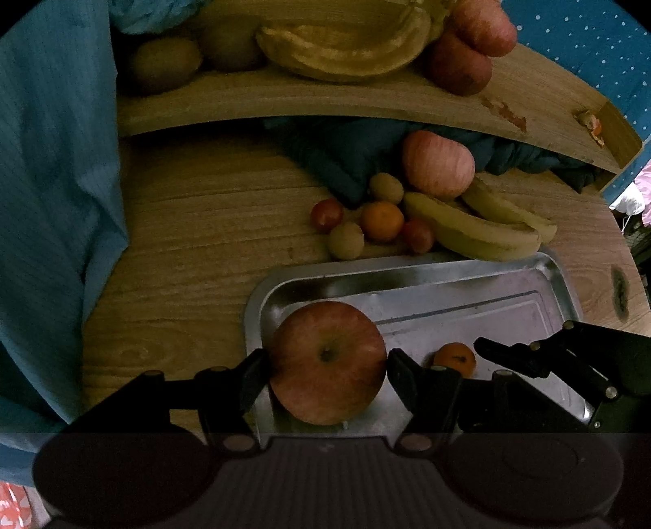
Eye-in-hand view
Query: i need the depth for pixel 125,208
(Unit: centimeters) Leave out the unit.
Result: 21.1
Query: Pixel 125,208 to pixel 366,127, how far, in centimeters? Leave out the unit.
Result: 21.6
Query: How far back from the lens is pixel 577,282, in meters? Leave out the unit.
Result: 0.248
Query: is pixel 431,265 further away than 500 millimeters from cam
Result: No
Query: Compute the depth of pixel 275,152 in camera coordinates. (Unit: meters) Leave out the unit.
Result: 0.252
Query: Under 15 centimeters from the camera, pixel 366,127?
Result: No
